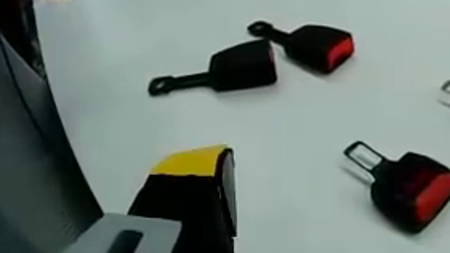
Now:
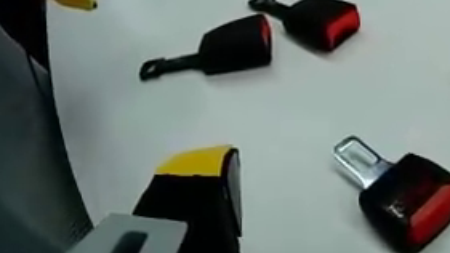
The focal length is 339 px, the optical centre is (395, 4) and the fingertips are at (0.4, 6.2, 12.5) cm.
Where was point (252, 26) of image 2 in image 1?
[258, 50]
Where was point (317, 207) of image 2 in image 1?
[328, 201]
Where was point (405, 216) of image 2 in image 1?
[411, 199]
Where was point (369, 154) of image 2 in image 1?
[374, 155]
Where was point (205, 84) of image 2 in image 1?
[216, 99]
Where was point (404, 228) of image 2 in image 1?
[410, 208]
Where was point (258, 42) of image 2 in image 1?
[266, 64]
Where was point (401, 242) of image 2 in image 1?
[407, 221]
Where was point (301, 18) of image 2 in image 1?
[301, 44]
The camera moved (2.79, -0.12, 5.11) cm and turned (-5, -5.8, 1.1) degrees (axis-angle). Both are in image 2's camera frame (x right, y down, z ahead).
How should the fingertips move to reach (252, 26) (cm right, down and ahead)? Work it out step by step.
Match in image 1: (258, 50)
Lens distortion: large, but it mostly cancels out here
With the camera's turn undone = (258, 50) rotated by (5, 5.8, -1.1) degrees = (298, 21)
Disparity in x = 298 - 252 = 46 px
Pixels from centre = 298 - 395 = -97 px
Depth = (focal length * move right - pixels from centre * move ahead) / disparity = (339 * 2.79 - (-97) * 5.11) / 46 = (945.81 - (-495.67)) / 46 = 1441.48 / 46 = 31.3 cm
Right of the camera ~ -14.1 cm
Down from the camera ~ 2.1 cm
Offset = (right, down, depth) - fingertips = (-14.1, 2.1, 31.3) - (0.4, 6.2, 12.5) = (-14.5, -4.1, 18.8) cm
Between the fingers? no
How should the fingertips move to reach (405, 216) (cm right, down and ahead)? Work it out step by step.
Match in image 1: (411, 199)
Lens distortion: large, but it mostly cancels out here
With the camera's turn undone = (411, 199) rotated by (5, 5.8, -1.1) degrees = (448, 162)
Disparity in y = 162 - 216 = -54 px
Pixels from centre = 162 - 4 = 158 px
Depth = (focal length * move down - pixels from centre * move ahead) / disparity = (339 * (-0.12) - 158 * 5.11) / (-54) = (-40.68 - 807.38) / (-54) = -848.06 / (-54) = 15.7 cm
Right of the camera ~ 0.6 cm
Down from the camera ~ 11.4 cm
Offset = (right, down, depth) - fingertips = (0.6, 11.4, 15.7) - (0.4, 6.2, 12.5) = (0.2, 5.2, 3.2) cm
Between the fingers? no
